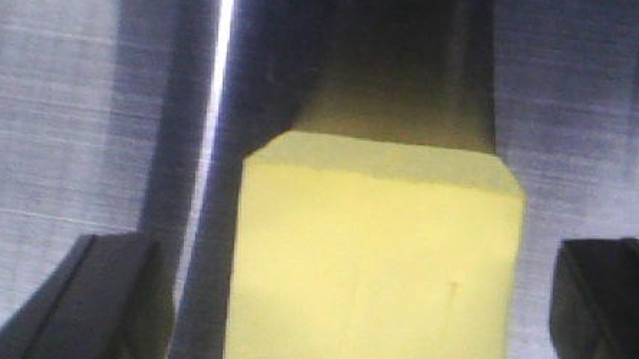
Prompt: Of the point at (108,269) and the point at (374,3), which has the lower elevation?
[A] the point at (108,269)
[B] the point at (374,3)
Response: B

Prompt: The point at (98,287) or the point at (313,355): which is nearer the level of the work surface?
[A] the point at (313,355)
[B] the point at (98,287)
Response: A

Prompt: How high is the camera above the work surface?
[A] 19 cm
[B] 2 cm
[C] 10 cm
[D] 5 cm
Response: A

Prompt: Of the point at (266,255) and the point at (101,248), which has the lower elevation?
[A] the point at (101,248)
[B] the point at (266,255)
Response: B

